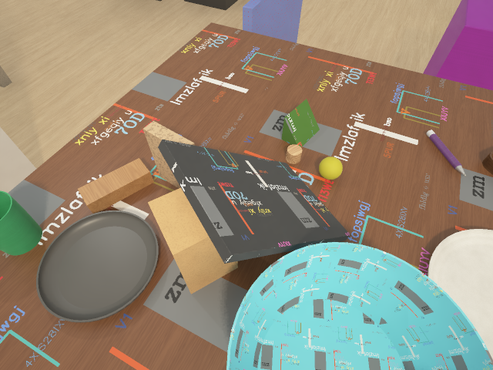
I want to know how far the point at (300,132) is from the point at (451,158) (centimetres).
About 28cm

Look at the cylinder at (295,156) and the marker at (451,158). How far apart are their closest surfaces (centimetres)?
About 26cm

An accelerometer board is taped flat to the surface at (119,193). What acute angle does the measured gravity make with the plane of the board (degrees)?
About 1°

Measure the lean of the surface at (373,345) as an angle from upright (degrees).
About 90°

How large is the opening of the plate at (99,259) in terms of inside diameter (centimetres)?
About 16cm

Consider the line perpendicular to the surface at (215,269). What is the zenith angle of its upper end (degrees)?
About 90°

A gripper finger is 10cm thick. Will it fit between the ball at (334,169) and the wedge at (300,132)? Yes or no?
No

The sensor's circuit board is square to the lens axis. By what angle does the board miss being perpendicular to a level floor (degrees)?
About 53°

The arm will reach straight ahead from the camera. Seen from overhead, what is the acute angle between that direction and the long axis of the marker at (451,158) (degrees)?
About 12°

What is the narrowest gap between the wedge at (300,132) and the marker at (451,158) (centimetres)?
About 21cm

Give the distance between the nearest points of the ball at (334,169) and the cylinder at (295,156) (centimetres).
About 4cm

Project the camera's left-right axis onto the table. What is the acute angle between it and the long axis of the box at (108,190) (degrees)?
About 38°

